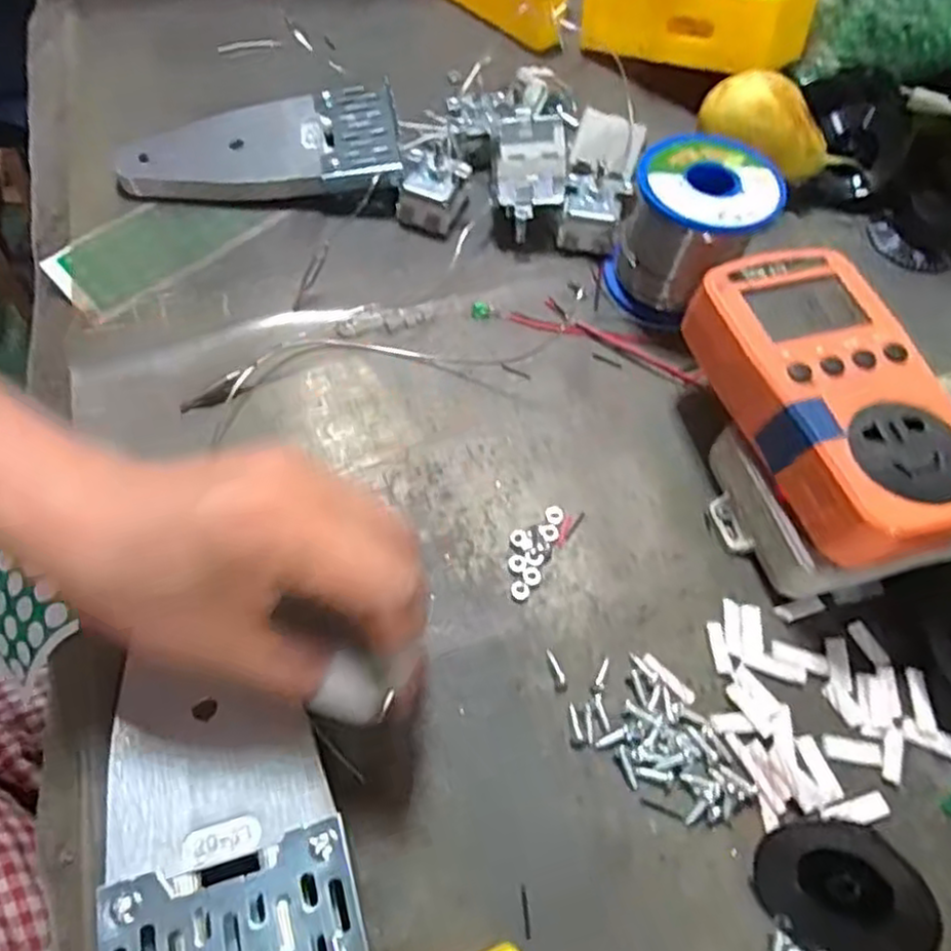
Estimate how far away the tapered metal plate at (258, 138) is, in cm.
40.9
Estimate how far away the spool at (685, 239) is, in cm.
35.4
